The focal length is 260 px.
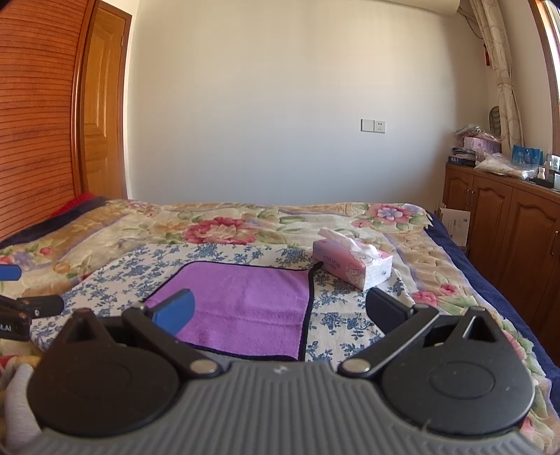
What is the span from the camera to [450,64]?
1.320 m

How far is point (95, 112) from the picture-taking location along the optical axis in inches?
55.03

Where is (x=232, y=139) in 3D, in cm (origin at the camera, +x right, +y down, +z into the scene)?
(-35.0, -64.2, 173.7)

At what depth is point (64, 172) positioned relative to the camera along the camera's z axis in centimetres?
80.6

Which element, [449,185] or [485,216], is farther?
[449,185]

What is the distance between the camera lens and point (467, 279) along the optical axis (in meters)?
0.520

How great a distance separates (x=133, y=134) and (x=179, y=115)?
46.7cm

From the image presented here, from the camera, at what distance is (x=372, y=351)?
0.203ft

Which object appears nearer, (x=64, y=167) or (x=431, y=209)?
(x=64, y=167)

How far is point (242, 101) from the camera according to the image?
1638 mm

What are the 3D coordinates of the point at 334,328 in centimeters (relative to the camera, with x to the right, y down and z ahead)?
(8.0, 14.9, 36.7)

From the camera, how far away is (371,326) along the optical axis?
363mm

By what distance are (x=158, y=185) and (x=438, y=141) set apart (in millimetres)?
2172

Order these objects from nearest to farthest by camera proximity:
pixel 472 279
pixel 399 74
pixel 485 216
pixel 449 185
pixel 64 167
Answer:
pixel 472 279 < pixel 64 167 < pixel 485 216 < pixel 399 74 < pixel 449 185

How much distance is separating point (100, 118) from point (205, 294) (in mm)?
1868

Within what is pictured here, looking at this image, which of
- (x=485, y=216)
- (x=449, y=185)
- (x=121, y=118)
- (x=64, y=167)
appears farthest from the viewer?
(x=121, y=118)

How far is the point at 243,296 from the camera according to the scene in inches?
17.40

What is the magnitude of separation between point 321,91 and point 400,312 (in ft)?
5.804

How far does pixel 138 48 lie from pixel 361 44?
1784 mm

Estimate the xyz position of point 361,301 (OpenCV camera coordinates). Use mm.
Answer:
(141, 127, 436)

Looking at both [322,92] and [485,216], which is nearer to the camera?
[485,216]

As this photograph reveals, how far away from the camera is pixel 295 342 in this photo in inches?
13.08

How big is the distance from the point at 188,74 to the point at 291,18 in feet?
2.826
